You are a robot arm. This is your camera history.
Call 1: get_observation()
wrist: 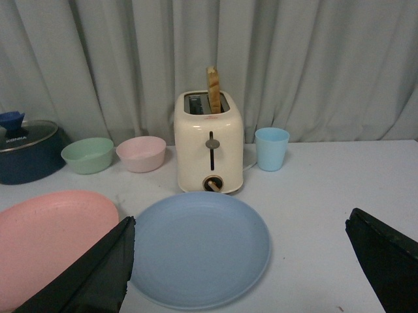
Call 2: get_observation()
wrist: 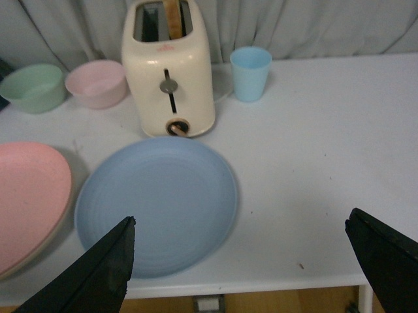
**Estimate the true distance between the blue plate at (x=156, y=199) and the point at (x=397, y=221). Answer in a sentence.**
Measured in 3D, the distance from the blue plate at (x=156, y=199) to the point at (x=397, y=221) is 13.5 in.

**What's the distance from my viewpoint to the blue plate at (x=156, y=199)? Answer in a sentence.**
The distance between the lens and the blue plate at (x=156, y=199) is 15.2 in.

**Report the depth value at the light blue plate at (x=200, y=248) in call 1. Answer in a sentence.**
The scene depth at the light blue plate at (x=200, y=248) in call 1 is 16.1 in.

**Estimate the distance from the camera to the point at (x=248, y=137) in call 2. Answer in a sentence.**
The camera sees the point at (x=248, y=137) in call 2 at a depth of 18.2 in.

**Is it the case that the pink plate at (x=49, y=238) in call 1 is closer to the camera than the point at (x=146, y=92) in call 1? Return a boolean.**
true

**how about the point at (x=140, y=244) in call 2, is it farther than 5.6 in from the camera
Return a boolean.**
true

